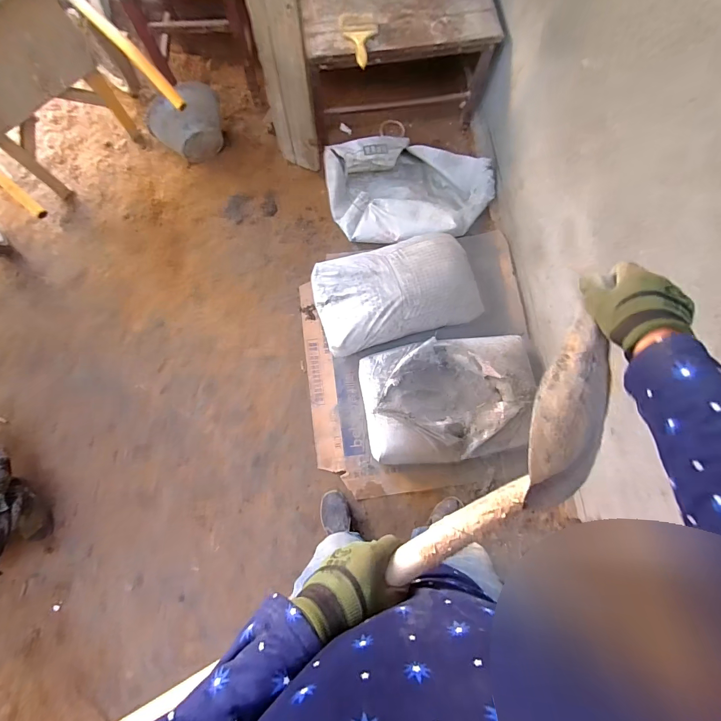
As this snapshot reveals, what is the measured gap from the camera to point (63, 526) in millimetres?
1402

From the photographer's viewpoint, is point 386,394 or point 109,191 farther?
point 109,191

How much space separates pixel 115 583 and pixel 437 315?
5.247 ft

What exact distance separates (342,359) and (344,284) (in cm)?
30.1

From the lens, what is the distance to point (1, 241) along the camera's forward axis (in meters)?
1.60

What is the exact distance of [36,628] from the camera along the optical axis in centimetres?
134.5

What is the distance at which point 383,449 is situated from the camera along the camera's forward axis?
131.8cm

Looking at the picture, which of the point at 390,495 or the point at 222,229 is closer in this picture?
the point at 390,495

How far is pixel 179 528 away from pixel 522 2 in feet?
7.84

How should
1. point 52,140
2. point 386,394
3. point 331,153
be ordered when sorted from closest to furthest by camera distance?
point 386,394, point 331,153, point 52,140

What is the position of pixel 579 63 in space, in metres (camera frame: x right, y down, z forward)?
(0.650, -0.881, 1.074)

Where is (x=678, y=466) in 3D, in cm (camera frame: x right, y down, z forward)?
(32.0, 10.7, 36.3)

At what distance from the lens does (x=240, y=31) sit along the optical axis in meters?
1.57

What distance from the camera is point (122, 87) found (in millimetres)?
1891

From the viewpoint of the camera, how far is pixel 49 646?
4.366ft

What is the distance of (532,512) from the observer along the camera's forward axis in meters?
1.40

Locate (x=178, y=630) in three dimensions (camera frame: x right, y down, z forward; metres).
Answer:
(-0.659, 0.982, 1.312)

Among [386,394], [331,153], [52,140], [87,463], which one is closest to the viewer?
[386,394]

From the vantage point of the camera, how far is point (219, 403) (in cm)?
144.7

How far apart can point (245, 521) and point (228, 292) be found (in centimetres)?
96.0

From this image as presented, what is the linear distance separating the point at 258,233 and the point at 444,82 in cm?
117.3

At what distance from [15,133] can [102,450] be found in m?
1.31

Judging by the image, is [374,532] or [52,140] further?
[52,140]
